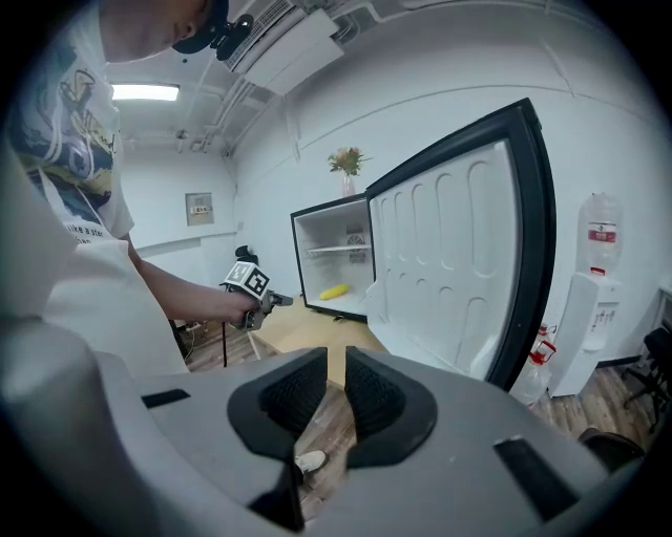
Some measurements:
(1) What's the camera-distance offset of pixel x=207, y=244 beyond pixel x=419, y=175?
Solution: 1902 mm
(2) Is pixel x=196, y=260 nearer to the point the photo was taken from than pixel x=297, y=221?
Solution: No
(3) 1100 mm — is pixel x=317, y=187 closer than that to the camera?
Solution: No
(4) Camera distance of pixel x=324, y=276?
Solution: 844 mm
